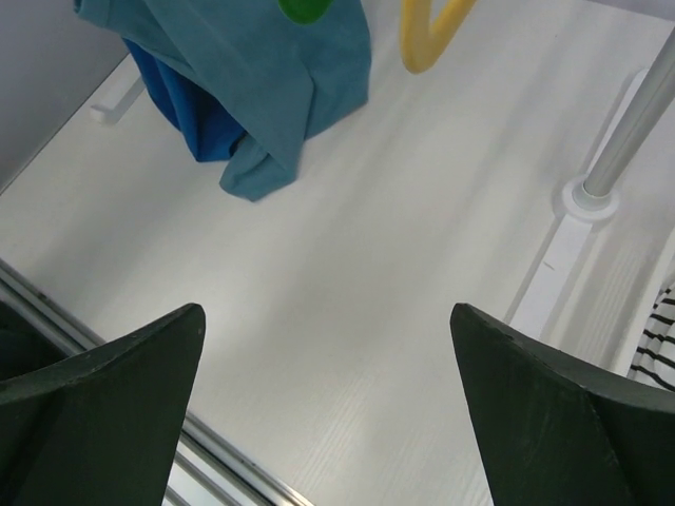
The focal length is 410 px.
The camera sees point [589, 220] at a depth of 41.9 cm.
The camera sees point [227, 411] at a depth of 43.1 cm.
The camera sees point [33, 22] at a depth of 59.1 cm.
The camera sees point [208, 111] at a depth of 54.7 cm.
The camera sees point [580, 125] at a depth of 48.5 cm.
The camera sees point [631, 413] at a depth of 6.1 cm.
